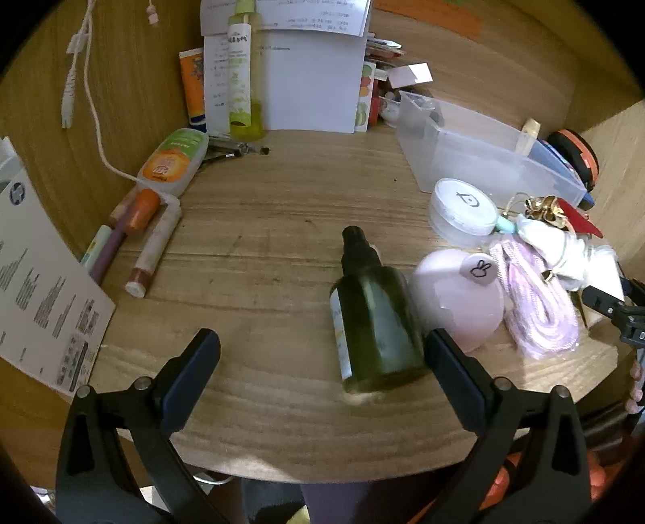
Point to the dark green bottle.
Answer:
(375, 327)

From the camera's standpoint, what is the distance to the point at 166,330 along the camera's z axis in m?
0.10

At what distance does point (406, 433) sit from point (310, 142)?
0.24 m

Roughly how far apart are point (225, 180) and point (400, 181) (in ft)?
0.46

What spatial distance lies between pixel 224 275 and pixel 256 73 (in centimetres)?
22.4

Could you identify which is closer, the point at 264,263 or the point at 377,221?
the point at 264,263

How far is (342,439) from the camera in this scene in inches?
3.02

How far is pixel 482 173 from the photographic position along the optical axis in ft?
0.64

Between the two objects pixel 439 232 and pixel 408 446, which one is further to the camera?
pixel 439 232

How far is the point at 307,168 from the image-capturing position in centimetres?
19.1

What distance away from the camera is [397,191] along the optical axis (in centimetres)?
18.0

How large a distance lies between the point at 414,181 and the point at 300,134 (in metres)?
0.13

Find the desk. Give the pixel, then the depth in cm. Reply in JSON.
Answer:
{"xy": [262, 226], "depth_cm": 14.5}

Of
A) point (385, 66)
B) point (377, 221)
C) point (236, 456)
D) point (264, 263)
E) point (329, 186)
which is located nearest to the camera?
point (236, 456)

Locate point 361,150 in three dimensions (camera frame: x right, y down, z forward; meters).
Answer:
(0.039, -0.107, 0.224)

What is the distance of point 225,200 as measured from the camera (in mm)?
159

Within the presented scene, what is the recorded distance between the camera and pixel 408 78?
0.23 meters

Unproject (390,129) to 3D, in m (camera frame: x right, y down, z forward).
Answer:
(0.089, -0.169, 0.279)

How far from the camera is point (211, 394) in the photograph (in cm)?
8.5
